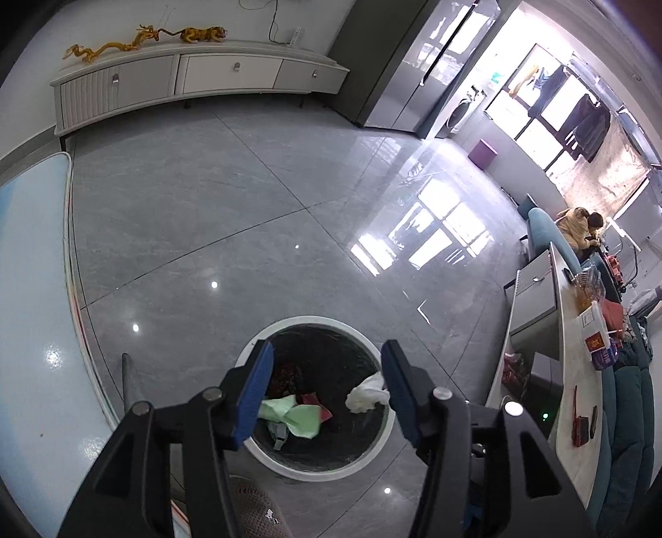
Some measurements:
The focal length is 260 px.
> How far do you reckon point (x=242, y=299) is from point (x=458, y=259)? Report lengths in m. Format: JSON
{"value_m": 1.056}
> Estimate, in the real 3D scene, the distance from point (x=296, y=84) to point (x=342, y=287). Report lengths in m. Format: JSON
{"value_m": 1.360}
> In terms of distance from the camera, by what margin does point (x=476, y=282) exceed point (x=242, y=299)? Report lengths in m. Format: JSON
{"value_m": 0.512}
> How far is point (x=206, y=166) from where the picture was taken? Report lengths in m. Format: JSON
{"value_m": 0.838}
> Determine whether point (x=342, y=287) or point (x=395, y=82) is closer to the camera. Format: JSON
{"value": "point (x=342, y=287)"}
> distance from camera to point (x=458, y=259)? Report lengths in m. Format: JSON
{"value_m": 1.179}
> Could you check if point (x=296, y=84) is closer to the camera than 0.6 m? Format: JSON
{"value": false}
